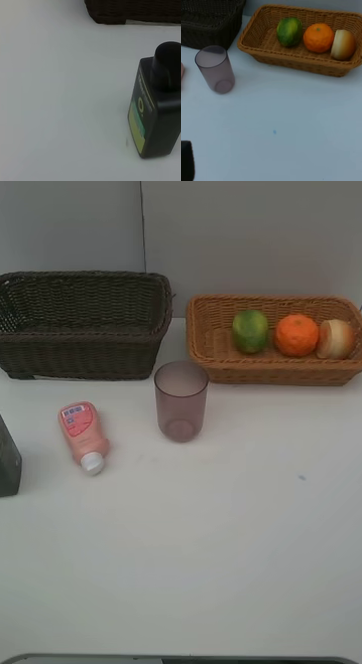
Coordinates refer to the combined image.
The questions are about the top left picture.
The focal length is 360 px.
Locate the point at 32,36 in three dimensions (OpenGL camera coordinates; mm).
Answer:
(-82, 76, -516)

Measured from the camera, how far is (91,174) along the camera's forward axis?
1.280 ft

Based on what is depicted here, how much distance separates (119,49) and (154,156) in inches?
6.76

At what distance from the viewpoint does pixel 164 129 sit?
353mm

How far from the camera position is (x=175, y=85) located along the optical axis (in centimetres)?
32.8

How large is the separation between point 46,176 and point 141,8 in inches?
10.46

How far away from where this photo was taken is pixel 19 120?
42.8 centimetres

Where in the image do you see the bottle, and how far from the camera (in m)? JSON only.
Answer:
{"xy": [160, 107], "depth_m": 0.331}

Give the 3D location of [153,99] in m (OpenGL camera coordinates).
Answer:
(0.058, -0.008, -0.338)

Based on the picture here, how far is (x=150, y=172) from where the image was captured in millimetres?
395

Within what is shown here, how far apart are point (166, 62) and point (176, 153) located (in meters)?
0.137

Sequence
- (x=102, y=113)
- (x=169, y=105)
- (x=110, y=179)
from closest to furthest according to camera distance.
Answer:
(x=169, y=105) < (x=110, y=179) < (x=102, y=113)

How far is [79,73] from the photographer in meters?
0.478

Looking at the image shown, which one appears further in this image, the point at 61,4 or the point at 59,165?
the point at 61,4

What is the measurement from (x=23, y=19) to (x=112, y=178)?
277mm

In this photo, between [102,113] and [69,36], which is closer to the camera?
[102,113]

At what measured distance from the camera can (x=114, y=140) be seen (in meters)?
0.418

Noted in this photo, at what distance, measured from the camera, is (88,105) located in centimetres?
44.7
